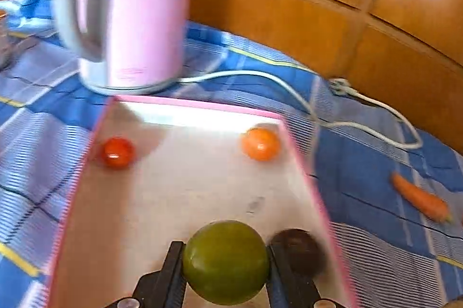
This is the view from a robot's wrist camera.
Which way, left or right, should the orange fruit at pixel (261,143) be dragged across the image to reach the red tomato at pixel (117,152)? left
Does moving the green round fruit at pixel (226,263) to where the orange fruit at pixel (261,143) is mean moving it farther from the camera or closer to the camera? farther
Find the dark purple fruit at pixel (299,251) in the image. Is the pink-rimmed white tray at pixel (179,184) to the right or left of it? left
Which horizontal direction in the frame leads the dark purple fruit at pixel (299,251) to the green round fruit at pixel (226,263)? left
